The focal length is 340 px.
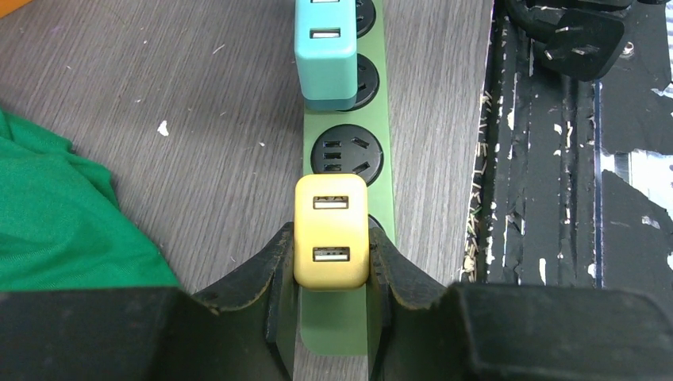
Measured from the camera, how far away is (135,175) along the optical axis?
7.97 inches

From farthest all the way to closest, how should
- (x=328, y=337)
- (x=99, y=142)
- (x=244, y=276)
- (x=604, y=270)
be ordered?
1. (x=99, y=142)
2. (x=604, y=270)
3. (x=328, y=337)
4. (x=244, y=276)

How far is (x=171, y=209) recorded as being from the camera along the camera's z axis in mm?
197

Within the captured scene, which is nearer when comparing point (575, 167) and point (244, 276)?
point (244, 276)

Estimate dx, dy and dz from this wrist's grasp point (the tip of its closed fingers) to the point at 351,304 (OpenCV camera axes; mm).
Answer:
(9, 32, 3)

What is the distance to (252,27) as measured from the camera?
0.232 meters

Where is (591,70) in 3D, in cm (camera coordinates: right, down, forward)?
(14.7, -7.1, 19.5)

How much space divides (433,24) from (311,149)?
0.444 feet

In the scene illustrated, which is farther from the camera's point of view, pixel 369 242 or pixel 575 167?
pixel 575 167

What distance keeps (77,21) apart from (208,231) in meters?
0.180

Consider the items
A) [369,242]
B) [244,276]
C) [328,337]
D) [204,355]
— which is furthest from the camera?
[328,337]

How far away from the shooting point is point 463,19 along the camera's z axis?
233mm

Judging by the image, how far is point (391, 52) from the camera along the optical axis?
0.226 m

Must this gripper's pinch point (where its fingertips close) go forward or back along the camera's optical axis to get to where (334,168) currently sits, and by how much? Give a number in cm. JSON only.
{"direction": "forward", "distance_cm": 2.3}

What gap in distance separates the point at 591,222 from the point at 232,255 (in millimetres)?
203

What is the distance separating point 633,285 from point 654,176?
6.7cm

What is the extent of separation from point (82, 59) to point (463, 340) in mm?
281

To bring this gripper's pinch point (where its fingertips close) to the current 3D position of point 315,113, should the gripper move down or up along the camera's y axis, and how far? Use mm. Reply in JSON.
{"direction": "up", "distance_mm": 59}

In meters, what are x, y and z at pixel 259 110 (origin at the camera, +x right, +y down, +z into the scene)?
(-0.048, -0.051, 0.214)

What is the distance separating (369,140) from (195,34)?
150 mm

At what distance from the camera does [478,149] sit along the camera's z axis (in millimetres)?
208

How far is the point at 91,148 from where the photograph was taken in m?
0.207

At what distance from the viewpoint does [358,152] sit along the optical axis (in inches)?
6.74

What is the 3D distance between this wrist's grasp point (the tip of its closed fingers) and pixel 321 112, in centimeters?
6.6

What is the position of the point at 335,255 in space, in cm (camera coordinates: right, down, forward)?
(0.0, 2.2, 11.8)

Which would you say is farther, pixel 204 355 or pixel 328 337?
pixel 328 337

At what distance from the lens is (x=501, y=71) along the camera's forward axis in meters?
0.222
